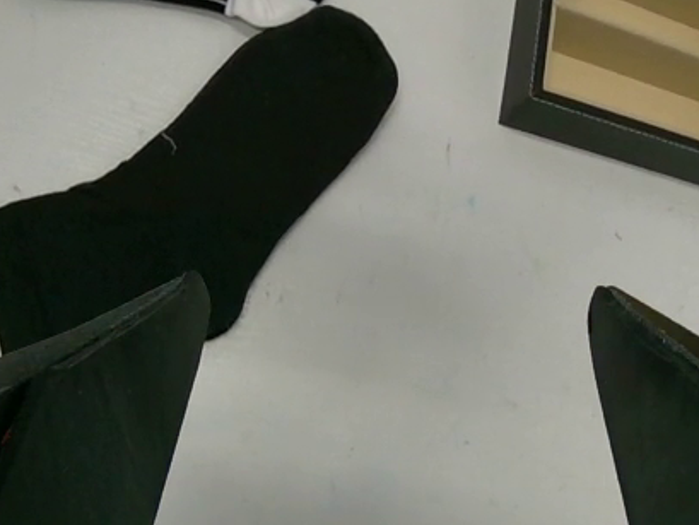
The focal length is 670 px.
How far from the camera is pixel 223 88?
36.9 cm

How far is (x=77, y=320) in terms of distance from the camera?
0.337m

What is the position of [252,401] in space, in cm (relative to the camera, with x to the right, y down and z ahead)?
(-4.9, 7.0, 35.5)

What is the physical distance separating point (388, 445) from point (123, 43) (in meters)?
0.260

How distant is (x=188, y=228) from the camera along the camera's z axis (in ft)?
1.169

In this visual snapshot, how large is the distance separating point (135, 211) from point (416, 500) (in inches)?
8.30

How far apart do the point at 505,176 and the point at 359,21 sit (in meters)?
0.128

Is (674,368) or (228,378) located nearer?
(674,368)

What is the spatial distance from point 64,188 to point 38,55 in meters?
0.073

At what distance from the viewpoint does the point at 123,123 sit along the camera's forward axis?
1.192 feet

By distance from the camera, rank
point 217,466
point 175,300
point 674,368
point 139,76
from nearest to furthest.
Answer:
point 674,368, point 175,300, point 217,466, point 139,76

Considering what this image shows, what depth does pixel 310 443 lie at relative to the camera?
0.358 meters

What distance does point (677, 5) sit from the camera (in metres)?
0.438

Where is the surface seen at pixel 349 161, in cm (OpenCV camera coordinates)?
(0.0, -5.8, 38.2)

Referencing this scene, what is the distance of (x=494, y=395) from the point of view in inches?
15.11

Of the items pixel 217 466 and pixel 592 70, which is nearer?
pixel 217 466

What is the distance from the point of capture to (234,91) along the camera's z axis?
37.0 cm

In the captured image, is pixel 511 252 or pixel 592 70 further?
pixel 592 70

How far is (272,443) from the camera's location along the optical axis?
1.161 feet

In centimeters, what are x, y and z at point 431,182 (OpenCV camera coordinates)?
(4.9, -4.8, 39.7)

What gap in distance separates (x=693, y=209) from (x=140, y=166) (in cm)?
35.3

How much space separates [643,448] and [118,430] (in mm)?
87

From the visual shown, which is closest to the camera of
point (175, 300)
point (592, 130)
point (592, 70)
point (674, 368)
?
point (674, 368)
